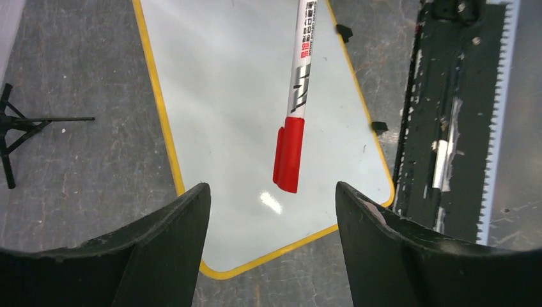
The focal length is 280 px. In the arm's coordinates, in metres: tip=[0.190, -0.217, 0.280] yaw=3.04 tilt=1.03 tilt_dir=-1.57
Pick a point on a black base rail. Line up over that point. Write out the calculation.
Black base rail: at (447, 96)
Going straight down, the gripper lands at: (273, 189)
Gap right in the picture ≈ 0.212 m
Gap up in the picture ≈ 0.135 m
Picture right, in the arm's axes = (cos(yaw), sin(yaw)) = (cos(3.04), sin(3.04)) = (-0.995, 0.101)
Picture up, in the arm's axes = (-sin(yaw), cos(yaw)) = (-0.101, -0.995)
Move = gap right · picture right + gap up · picture up = 0.212 · (-0.995, 0.101) + 0.135 · (-0.101, -0.995) = (-0.225, -0.113) m
Goal = tip + move = (0.190, -0.217) + (-0.225, -0.113) = (-0.035, -0.330) m
Distance to move = √((-0.225)² + (-0.113)²) = 0.252 m
Lined up before moving (within 0.02 m)? 0.252 ≥ 0.02, so no
